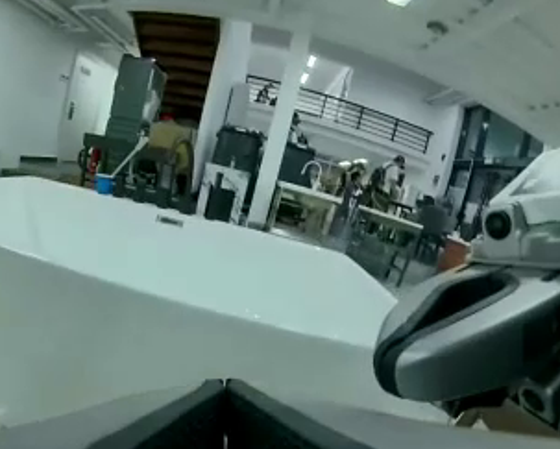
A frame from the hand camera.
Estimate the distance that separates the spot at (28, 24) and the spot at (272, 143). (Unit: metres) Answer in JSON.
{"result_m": 3.77}

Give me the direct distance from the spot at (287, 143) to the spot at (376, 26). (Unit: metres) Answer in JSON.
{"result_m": 1.79}

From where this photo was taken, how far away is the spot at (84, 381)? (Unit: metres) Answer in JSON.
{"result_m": 0.39}

